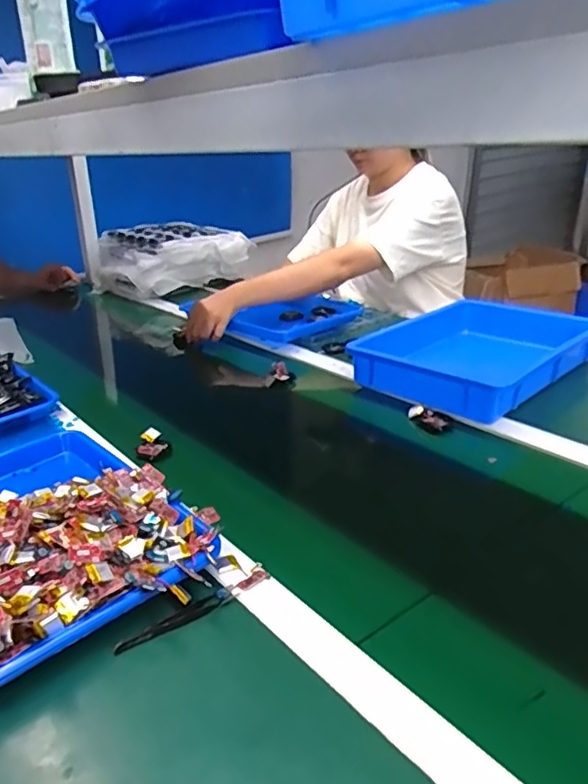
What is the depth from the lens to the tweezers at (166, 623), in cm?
49.6
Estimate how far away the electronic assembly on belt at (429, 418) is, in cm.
79.0
